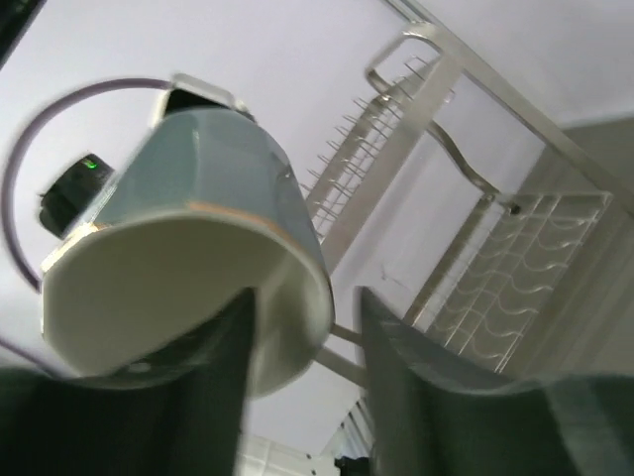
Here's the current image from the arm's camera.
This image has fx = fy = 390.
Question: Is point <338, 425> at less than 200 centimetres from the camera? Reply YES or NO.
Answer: YES

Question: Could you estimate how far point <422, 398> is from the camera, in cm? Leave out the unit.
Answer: 5.5

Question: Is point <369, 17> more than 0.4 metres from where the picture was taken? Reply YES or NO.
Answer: YES

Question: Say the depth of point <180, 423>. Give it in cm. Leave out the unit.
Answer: 5.8

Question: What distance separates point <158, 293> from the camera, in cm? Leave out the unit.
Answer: 15.8

